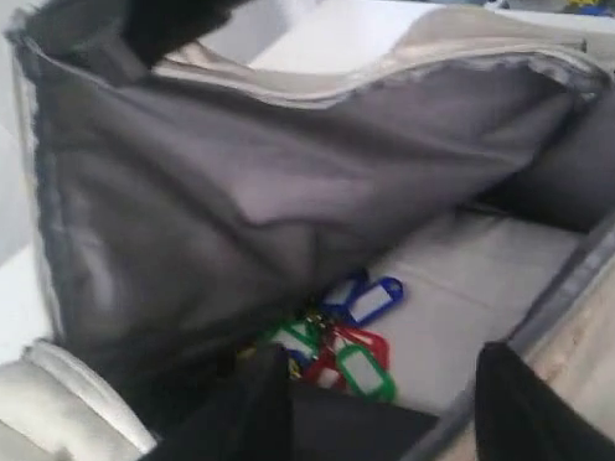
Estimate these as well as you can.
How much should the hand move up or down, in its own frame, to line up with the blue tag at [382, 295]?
The up/down offset of the blue tag at [382, 295] from the tool axis, in the gripper's own frame, is 10.9 cm down.
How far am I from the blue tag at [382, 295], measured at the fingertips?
The blue tag at [382, 295] lies roughly 27.4 cm from the fingertips.
